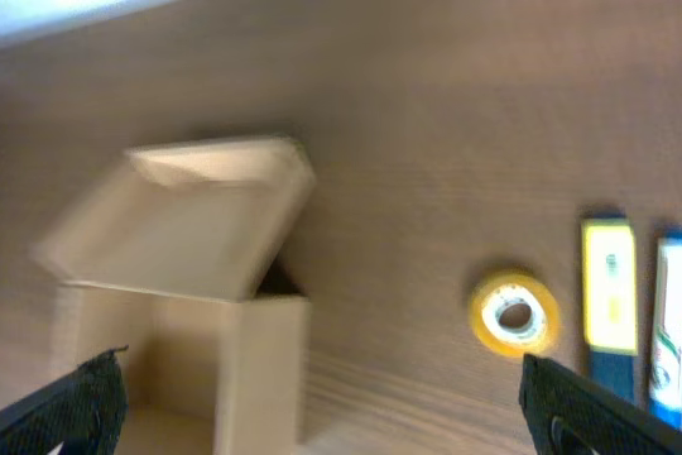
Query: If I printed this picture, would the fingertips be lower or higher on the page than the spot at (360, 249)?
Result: Lower
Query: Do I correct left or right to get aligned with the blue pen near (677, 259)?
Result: Right
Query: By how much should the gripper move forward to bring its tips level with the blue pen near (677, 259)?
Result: Roughly 140 millimeters
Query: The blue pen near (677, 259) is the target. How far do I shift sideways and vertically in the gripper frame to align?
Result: Right 206 millimeters, then down 46 millimeters
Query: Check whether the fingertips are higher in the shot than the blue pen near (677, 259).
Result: No
